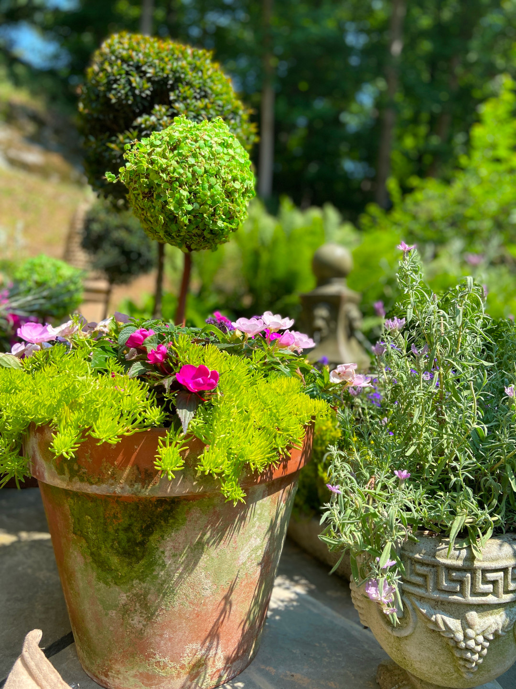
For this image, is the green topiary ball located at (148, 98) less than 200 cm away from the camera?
Yes
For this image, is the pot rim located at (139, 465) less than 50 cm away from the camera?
No
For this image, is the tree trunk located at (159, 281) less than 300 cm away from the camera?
Yes
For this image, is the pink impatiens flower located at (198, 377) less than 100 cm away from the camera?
Yes
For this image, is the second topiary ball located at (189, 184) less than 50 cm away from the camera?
No
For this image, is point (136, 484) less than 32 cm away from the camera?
No
